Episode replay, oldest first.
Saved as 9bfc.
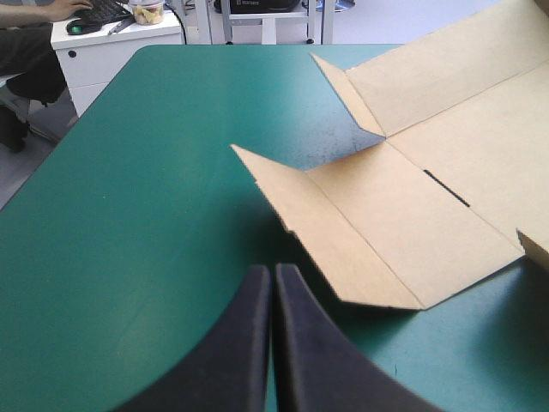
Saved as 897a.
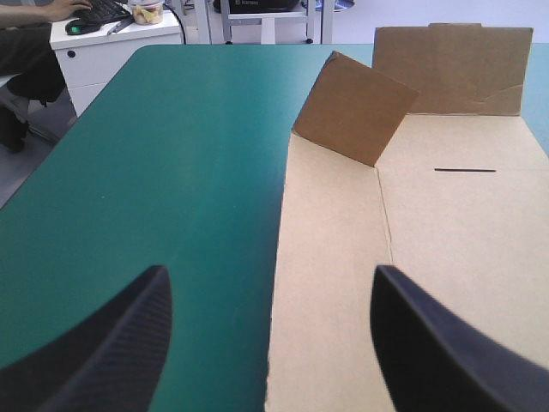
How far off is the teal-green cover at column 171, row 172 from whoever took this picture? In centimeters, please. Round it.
About 48 centimetres.
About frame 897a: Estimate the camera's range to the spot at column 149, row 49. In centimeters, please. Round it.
About 78 centimetres.
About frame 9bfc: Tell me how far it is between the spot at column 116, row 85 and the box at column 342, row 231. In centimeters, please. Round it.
About 47 centimetres.
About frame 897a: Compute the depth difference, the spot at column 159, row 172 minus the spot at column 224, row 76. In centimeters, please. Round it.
About -20 centimetres.
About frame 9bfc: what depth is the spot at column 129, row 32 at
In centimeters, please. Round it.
About 134 centimetres.
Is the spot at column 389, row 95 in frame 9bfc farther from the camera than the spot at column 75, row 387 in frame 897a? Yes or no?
Yes.
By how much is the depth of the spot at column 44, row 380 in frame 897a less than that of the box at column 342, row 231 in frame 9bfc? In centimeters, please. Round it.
30 centimetres.
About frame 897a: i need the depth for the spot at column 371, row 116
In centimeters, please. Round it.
About 38 centimetres.
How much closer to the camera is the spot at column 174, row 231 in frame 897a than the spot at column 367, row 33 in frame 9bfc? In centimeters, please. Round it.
194 centimetres.
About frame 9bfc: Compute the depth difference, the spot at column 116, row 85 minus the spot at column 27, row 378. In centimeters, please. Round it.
About 37 centimetres.
